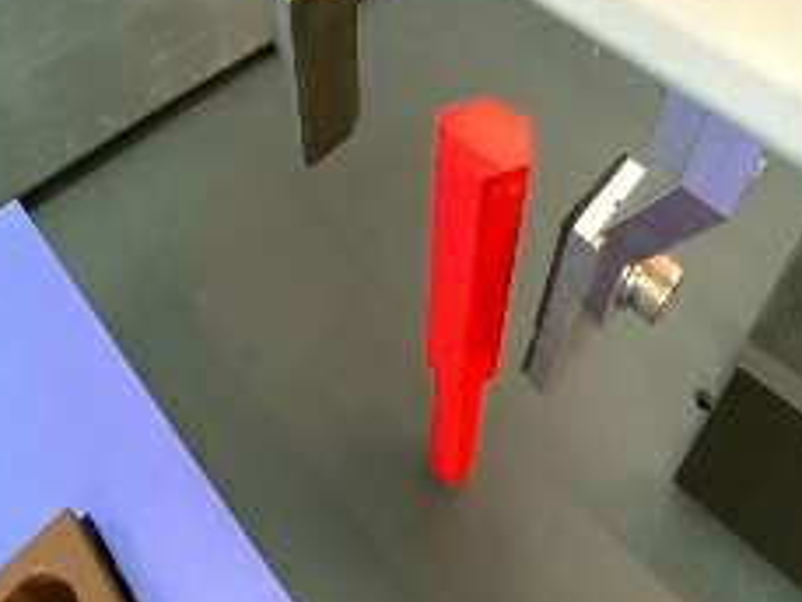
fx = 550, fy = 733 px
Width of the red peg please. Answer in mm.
18 millimeters.

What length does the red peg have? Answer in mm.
98 millimeters.

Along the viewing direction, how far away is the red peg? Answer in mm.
112 millimeters.

